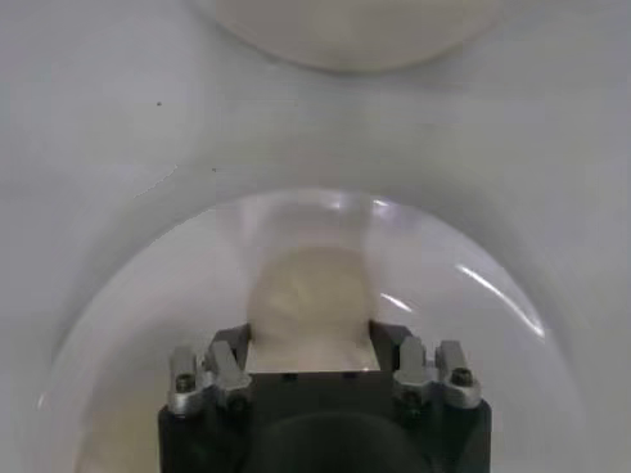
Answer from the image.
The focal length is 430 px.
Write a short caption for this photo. Gripper over a glossy white dish
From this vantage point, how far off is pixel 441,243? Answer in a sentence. It's 278 mm away.
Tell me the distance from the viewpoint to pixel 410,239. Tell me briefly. Close to 278 mm.
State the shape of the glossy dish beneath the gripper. Round
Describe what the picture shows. A black gripper with metal fittings has a pale, rounded item between its fingers above a shiny white dish on a light grey surface, with part of another pale round object at the top.
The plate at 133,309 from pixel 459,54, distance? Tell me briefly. Somewhere around 295 mm.
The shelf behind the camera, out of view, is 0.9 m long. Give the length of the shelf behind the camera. The shelf is 0.9 m long.
